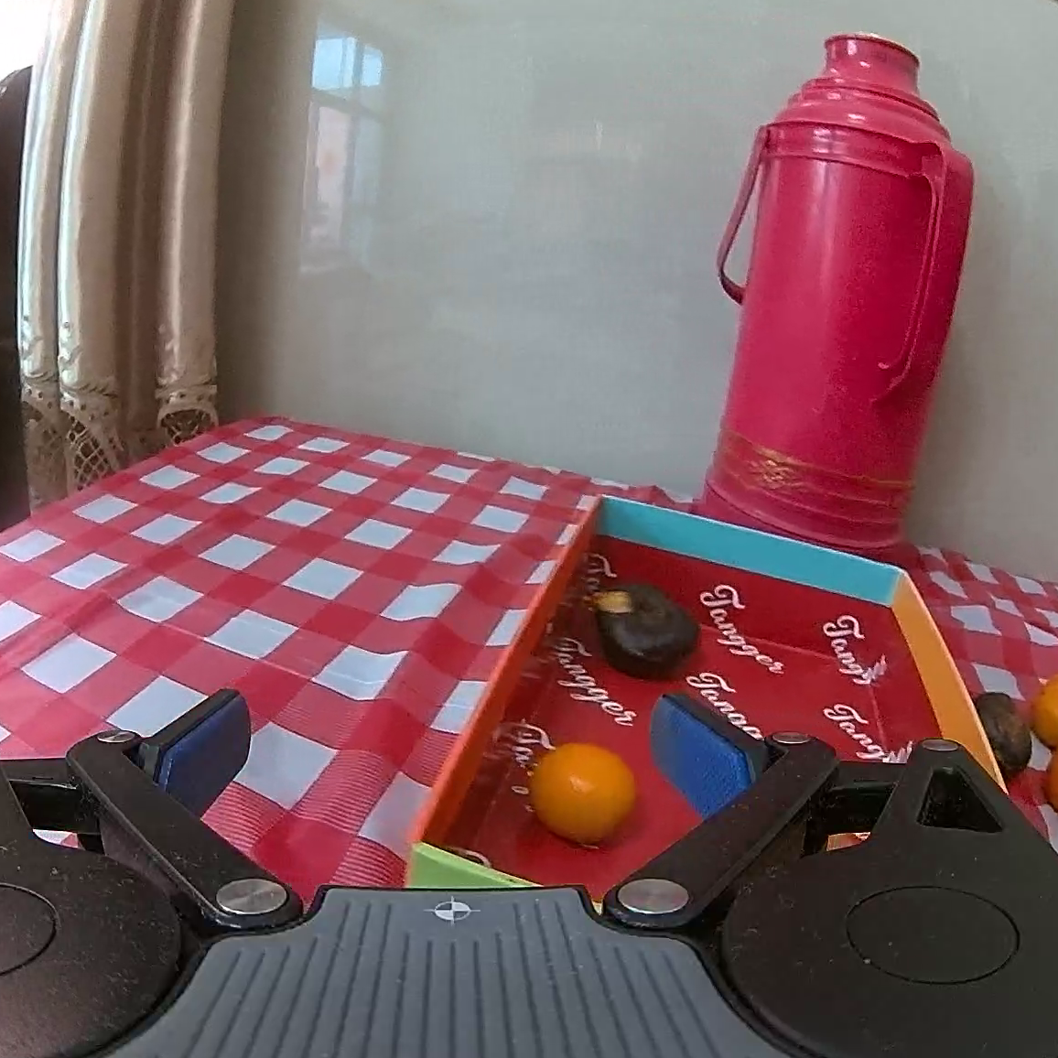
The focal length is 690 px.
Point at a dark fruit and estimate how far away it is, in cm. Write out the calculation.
Location: (643, 627)
Edge pixels: (637, 583), (658, 678)
Apparent span = sqrt((658 - 637)^2 + (678 - 583)^2) = 97 px
True span: about 4.3 cm
Depth = focal length * true span / apparent span = 690 * 4.3 / 97 = 30.6 cm
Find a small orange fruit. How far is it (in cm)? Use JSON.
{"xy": [582, 788], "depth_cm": 19.2}
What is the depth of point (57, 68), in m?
0.423
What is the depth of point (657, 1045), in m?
0.041
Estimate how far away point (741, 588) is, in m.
0.317
